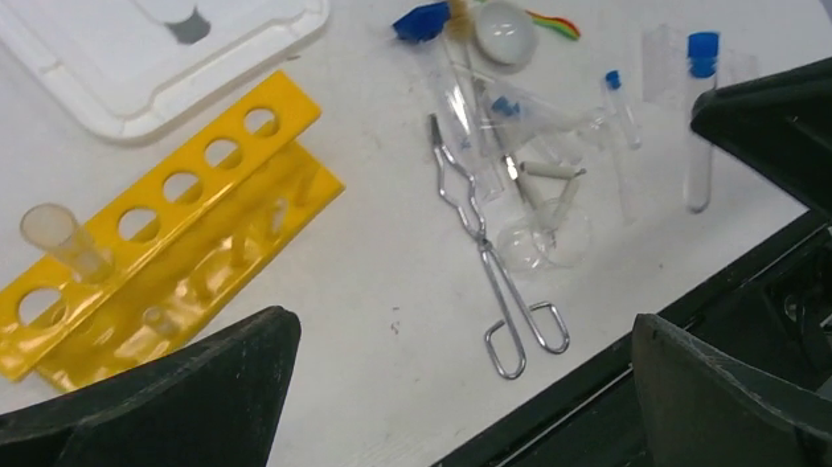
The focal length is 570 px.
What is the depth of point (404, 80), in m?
0.506
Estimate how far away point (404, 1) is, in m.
0.522
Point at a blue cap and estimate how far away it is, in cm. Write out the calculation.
Pixel: (700, 40)
Opposite edges: (703, 32), (703, 77)
Size in pixels = 77 - 32 = 45 px
Actual size ≈ 1.8 cm
Distance = focal length · actual size / size in pixels = 570 · 1.8 / 45 = 22.8 cm
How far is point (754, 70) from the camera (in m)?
0.691
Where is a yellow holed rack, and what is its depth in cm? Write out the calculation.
Pixel: (123, 318)
Opposite edges: (15, 379), (302, 148)
Size in pixels = √((302 - 15)² + (379 - 148)²) = 368 px
Actual size ≈ 23.7 cm
Distance = focal length · actual size / size in pixels = 570 · 23.7 / 368 = 36.7 cm
